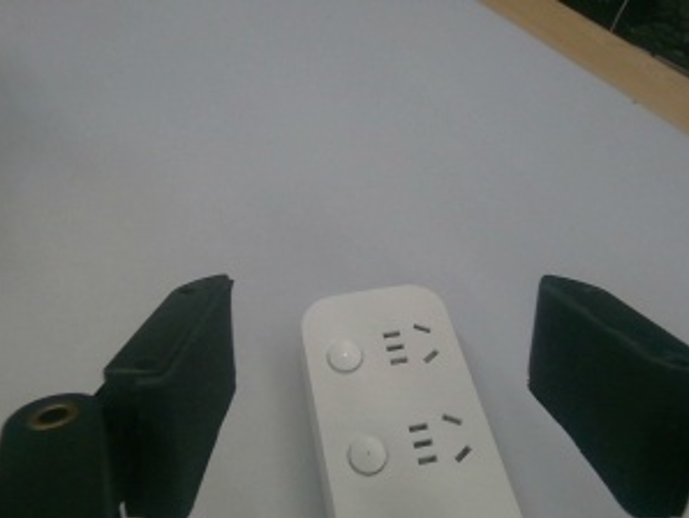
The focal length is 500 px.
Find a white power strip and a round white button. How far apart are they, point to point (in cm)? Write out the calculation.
White power strip: pixel (415, 479), depth ≈ 18.8 cm
Round white button: pixel (366, 449), depth ≈ 19.2 cm
Gap across the image ≈ 2.0 cm
Depth gap = 19.2 - 18.8 = 0.4 cm
Straight-line distance = √(gap across the image² + depth gap²) = √(2.0² + 0.4²) = 2.0 cm
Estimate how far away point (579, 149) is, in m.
0.34
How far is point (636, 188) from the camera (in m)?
0.33
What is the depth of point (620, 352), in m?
0.08
